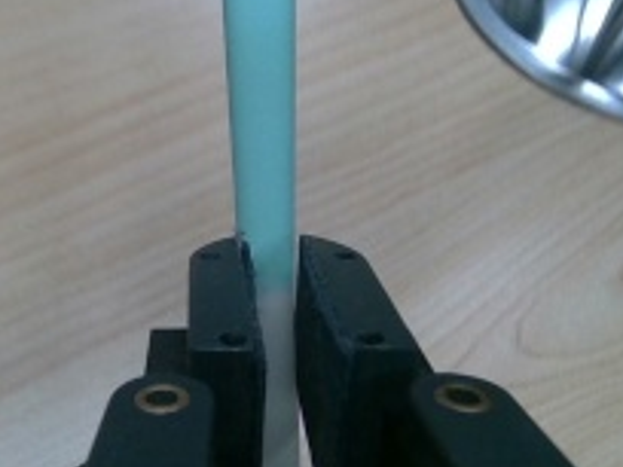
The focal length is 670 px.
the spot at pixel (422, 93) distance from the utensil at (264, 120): 15.8 centimetres
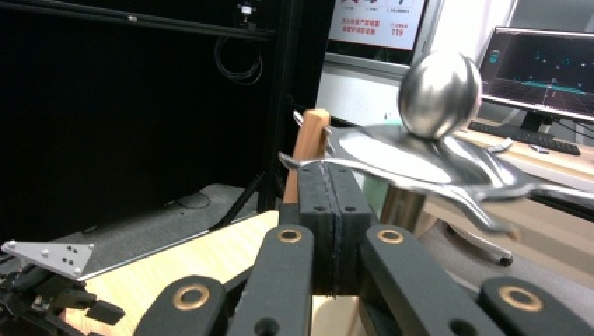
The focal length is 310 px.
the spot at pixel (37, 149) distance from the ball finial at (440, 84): 142.9 centimetres
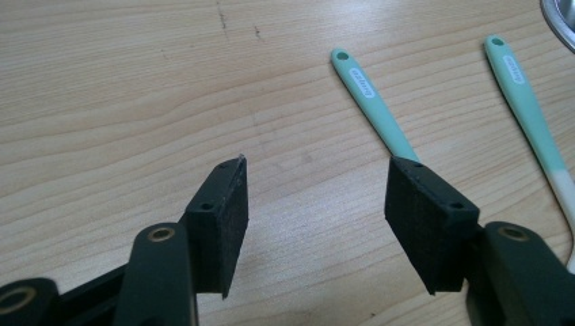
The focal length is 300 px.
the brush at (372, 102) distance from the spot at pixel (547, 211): 10.9 centimetres
